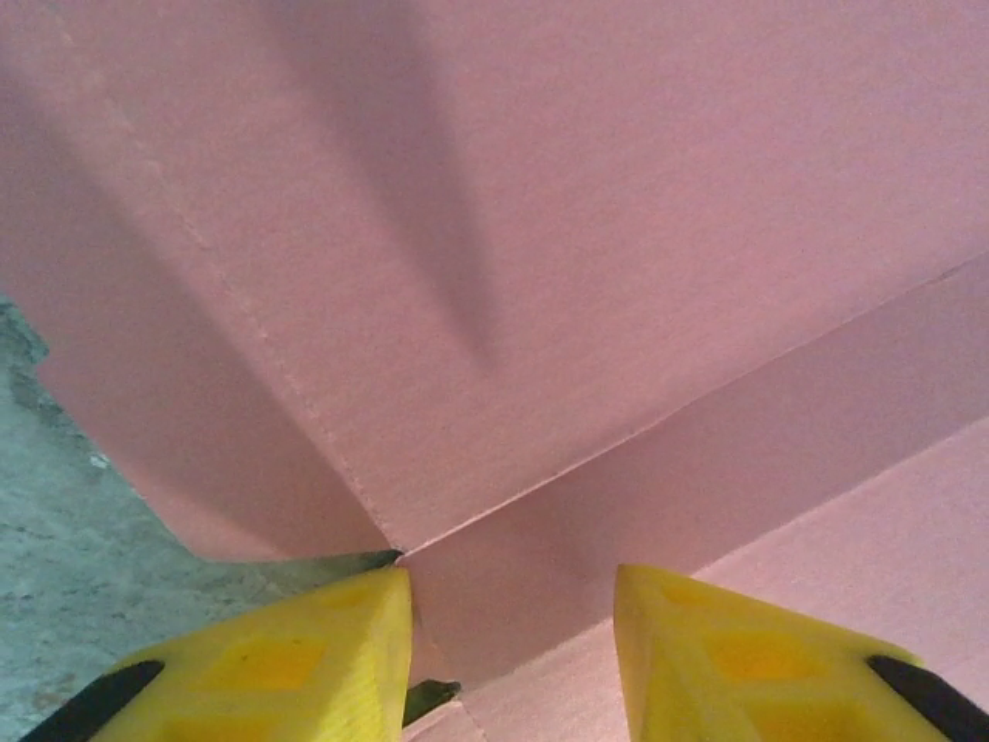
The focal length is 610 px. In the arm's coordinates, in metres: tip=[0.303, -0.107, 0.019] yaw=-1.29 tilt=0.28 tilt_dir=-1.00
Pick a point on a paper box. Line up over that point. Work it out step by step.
Paper box: at (527, 294)
Spot straight below the gripper: (510, 600)
Offset right in the image ~ 0.004 m
Offset up in the image ~ 0.047 m
Image right, in the arm's axes = (cos(yaw), sin(yaw)) = (cos(-1.29), sin(-1.29)) = (0.277, -0.961)
Image up, in the arm's axes = (-sin(yaw), cos(yaw)) = (0.961, 0.277)
Move = offset right * image right + offset up * image up = 0.004 * (0.277, -0.961) + 0.047 * (0.961, 0.277) = (0.046, 0.009) m
New position = tip + move = (0.303, -0.107) + (0.046, 0.009) = (0.349, -0.098) m
Distance to move = sqrt(0.046**2 + 0.009**2) = 0.047 m
Lined up to begin with (within 0.02 m)? 0.047 >= 0.02, so no
